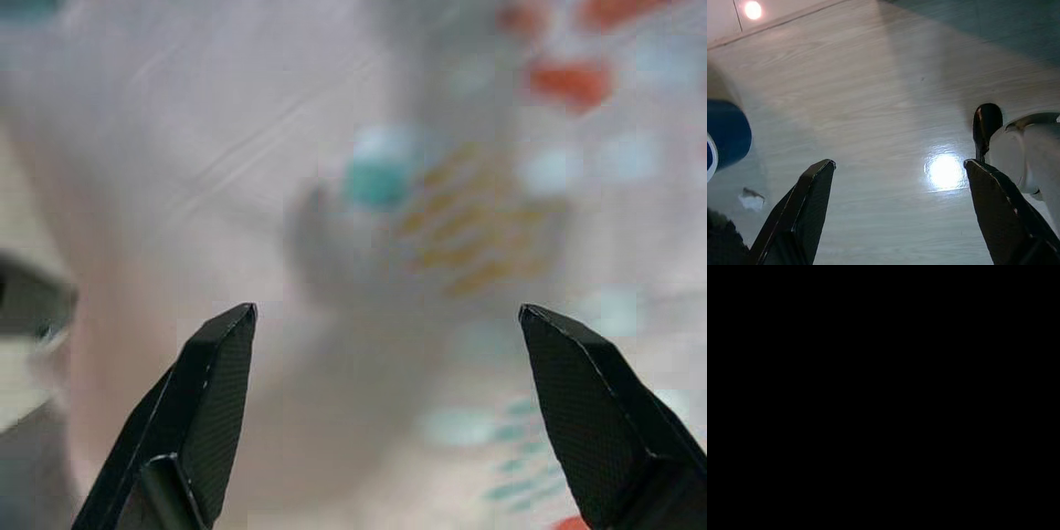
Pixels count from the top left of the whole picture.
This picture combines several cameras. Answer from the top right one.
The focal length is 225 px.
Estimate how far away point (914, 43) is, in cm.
60.0
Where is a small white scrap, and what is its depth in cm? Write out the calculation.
Pixel: (749, 198)
Opposite edges: (740, 195), (762, 206)
Size in pixels = √((762 − 740)² + (206 − 195)²) = 25 px
True size ≈ 8.6 cm
Distance from the camera = focal length × true size ÷ size in pixels = 225 × 8.6 ÷ 25 = 77.4 cm
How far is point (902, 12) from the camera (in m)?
0.589
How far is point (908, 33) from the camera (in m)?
0.598
